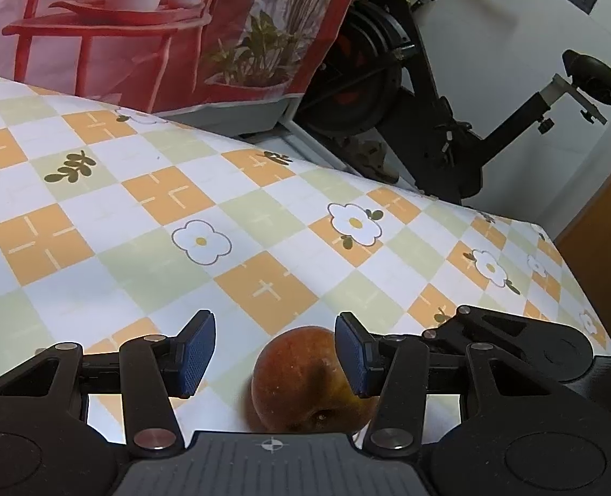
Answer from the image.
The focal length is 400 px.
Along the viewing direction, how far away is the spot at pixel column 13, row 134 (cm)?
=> 27 centimeters
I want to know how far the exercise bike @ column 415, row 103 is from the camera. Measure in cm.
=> 118 centimeters
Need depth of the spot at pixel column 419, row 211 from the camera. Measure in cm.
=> 45 centimeters
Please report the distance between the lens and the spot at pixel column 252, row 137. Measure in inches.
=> 51 inches
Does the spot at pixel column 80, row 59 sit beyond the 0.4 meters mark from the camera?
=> yes
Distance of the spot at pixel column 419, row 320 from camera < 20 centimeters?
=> no
